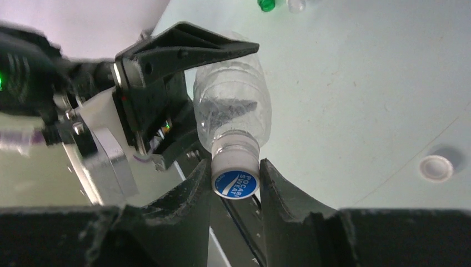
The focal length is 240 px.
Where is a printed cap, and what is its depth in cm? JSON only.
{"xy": [236, 184], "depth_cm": 13.0}
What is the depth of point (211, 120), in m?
0.171
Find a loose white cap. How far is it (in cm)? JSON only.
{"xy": [436, 168], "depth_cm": 27.4}
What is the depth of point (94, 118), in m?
0.156
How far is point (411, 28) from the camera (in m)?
0.307
